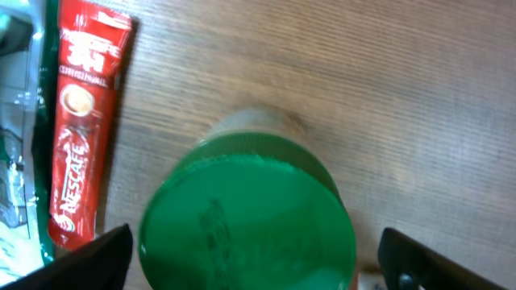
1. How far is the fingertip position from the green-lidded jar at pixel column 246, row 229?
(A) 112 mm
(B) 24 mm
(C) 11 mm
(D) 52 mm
(B)
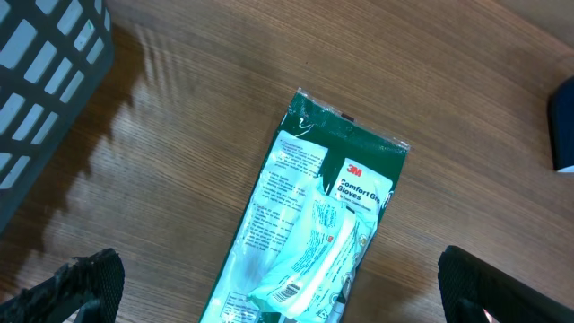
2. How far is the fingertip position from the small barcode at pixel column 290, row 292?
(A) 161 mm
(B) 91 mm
(A)
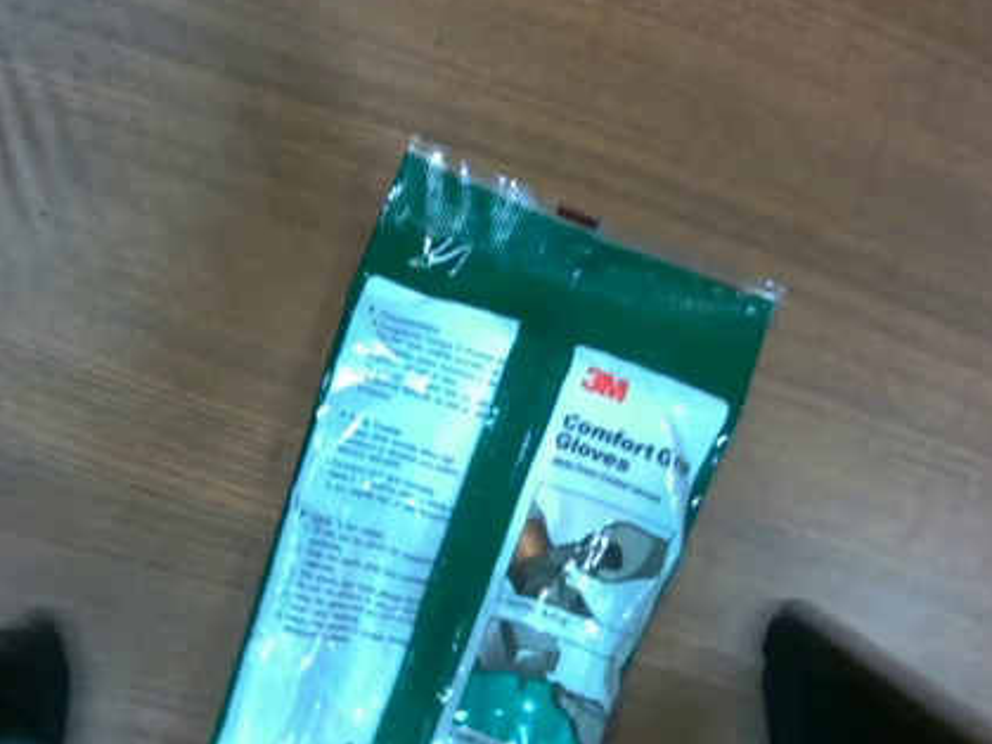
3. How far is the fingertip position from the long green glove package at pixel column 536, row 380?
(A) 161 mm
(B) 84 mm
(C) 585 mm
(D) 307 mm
(A)
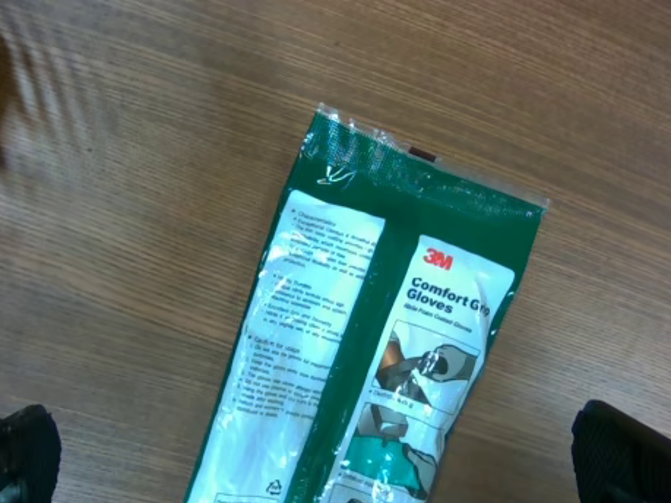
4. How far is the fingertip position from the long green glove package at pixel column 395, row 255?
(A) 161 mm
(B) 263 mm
(A)
